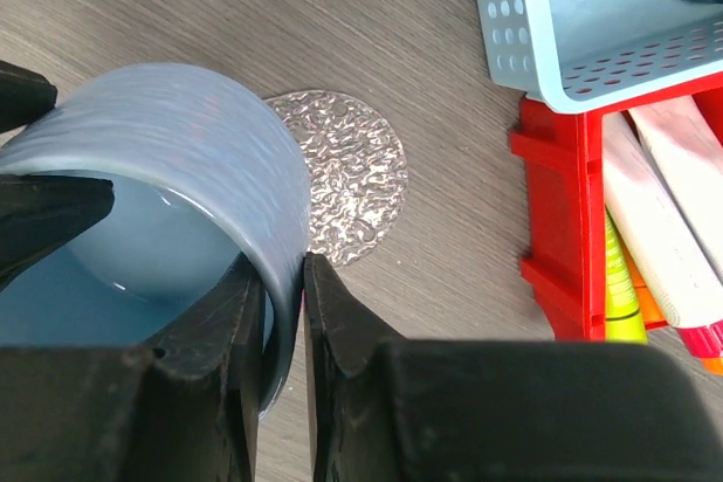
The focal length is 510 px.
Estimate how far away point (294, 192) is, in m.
0.150
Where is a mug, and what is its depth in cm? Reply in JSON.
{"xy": [164, 128], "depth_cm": 12.1}
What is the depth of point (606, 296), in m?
0.291
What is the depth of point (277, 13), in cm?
29.0
